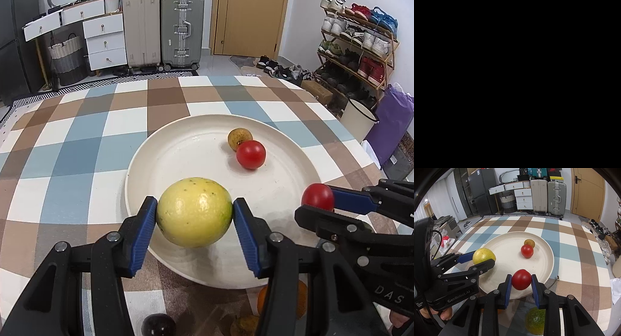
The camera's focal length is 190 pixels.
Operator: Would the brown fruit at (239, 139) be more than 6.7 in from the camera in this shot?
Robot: yes
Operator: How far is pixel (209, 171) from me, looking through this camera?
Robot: 9.1 in
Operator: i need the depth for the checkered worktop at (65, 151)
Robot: 9.0 in
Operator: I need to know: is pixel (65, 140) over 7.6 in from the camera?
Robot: yes
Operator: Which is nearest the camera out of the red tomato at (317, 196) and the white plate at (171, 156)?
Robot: the red tomato
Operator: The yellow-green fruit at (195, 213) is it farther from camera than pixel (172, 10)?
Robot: no
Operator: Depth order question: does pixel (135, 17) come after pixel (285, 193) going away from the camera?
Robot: yes
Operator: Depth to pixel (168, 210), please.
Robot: 4.1 in
